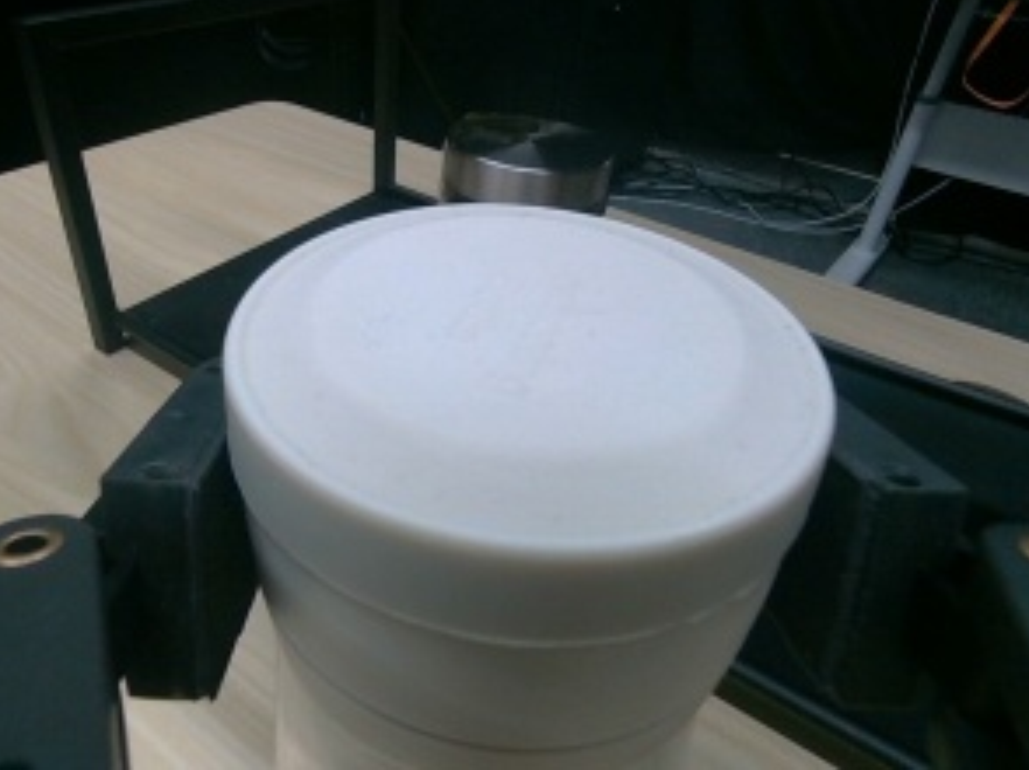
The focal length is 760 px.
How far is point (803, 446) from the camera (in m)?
0.065
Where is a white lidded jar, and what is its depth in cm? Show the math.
Position in the image: (526, 439)
Endpoints: (239, 486), (817, 486)
Apparent span = 817 - 239 = 578 px
True span ≈ 5.0 cm
Depth = focal length * true span / apparent span = 760 * 5.0 / 578 = 6.6 cm
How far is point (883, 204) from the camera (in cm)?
197.8
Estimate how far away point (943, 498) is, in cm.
6.8
